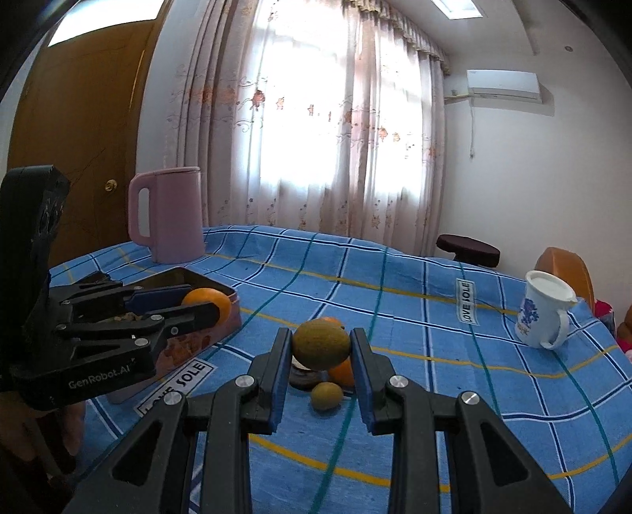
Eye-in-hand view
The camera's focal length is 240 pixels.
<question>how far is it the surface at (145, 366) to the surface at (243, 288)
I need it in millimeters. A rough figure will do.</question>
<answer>313</answer>
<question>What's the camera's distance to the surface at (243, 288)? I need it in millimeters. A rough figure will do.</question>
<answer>389</answer>
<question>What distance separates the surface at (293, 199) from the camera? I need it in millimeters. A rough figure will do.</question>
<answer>1341</answer>
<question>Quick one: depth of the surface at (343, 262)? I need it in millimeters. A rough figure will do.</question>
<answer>453</answer>
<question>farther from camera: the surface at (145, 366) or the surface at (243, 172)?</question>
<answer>surface at (243, 172)</answer>
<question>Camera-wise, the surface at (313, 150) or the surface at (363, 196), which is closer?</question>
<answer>surface at (313, 150)</answer>
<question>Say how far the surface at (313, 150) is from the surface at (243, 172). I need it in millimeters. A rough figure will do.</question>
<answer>444</answer>
